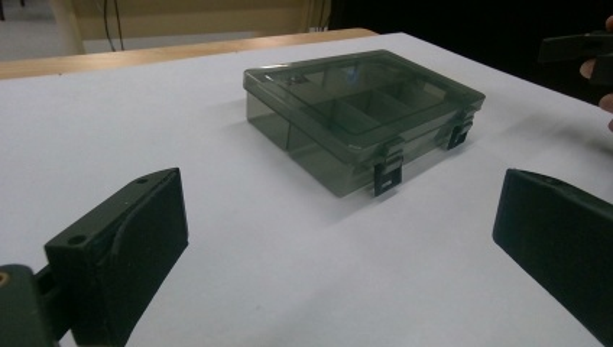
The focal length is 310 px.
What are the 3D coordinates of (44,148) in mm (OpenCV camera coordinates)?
(-188, -18, 223)

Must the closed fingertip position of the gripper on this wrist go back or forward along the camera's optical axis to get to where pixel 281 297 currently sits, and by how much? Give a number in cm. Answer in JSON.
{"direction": "forward", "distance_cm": 5.2}

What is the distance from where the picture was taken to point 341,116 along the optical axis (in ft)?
0.763

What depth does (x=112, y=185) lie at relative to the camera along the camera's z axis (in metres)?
0.206

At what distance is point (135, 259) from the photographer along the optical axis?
0.222 feet

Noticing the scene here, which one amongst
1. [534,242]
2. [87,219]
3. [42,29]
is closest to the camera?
[87,219]

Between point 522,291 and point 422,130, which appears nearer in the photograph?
point 522,291

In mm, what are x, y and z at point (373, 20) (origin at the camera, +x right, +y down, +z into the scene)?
(290, -660, 1350)

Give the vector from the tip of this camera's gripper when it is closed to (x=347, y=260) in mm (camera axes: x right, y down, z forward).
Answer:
(15, 50, 76)

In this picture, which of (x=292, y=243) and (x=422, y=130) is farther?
(x=422, y=130)

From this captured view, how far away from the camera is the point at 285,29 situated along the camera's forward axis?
1806mm

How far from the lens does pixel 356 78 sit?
306mm

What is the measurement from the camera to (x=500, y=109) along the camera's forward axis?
0.412 meters

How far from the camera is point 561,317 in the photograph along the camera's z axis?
0.180 meters

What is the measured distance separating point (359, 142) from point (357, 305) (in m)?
0.100

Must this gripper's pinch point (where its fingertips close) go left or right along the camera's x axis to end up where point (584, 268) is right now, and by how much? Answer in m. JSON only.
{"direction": "right", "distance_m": 0.054}

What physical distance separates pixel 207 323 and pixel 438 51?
60.0 centimetres

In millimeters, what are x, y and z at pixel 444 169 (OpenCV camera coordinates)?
(123, -3, 280)

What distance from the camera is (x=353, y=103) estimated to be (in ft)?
0.883

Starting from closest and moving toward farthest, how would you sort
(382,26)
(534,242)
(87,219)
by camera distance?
(87,219) → (534,242) → (382,26)

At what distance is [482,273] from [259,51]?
1.252 ft

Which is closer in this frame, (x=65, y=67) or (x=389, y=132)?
(x=389, y=132)

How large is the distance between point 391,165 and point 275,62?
0.258 metres

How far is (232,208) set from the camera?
0.206m

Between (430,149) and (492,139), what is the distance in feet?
0.321

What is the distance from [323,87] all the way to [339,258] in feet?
0.501

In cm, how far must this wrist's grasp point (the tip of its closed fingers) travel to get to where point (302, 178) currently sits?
12.9
